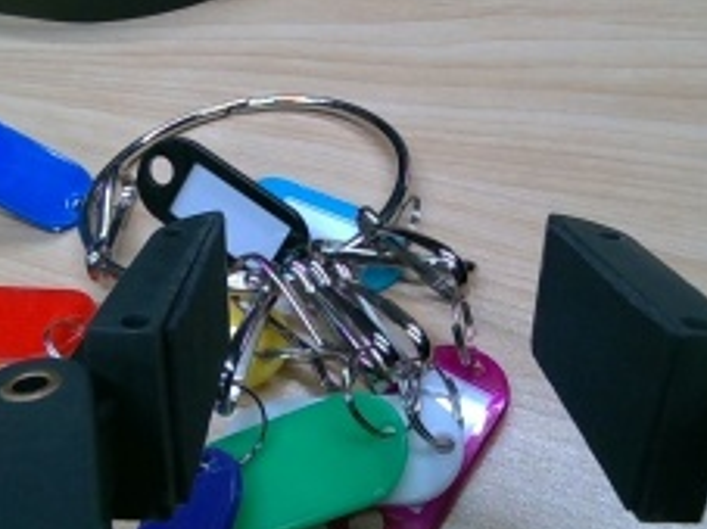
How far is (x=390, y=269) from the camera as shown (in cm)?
15.6

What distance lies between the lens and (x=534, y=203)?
0.572ft

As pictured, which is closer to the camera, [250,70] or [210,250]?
[210,250]

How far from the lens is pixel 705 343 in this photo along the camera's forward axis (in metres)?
0.07

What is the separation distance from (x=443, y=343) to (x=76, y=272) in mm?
94

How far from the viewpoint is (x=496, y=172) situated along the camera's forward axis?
18.3 centimetres

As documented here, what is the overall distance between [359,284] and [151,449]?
0.250ft

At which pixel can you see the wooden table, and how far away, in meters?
[680,70], 0.206 meters

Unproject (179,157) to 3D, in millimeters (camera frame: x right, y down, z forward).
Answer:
(-41, -25, 158)

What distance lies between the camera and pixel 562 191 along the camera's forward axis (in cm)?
17.6

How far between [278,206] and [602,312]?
0.09 metres

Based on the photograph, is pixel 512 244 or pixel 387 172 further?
pixel 387 172

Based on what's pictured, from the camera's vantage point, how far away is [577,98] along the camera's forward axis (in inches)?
7.93

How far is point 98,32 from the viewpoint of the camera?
0.25 metres

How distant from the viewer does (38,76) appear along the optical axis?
233 millimetres

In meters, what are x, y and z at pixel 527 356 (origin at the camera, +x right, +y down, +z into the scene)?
(0.037, 0.019, 0.146)

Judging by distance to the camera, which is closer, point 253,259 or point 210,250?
point 210,250
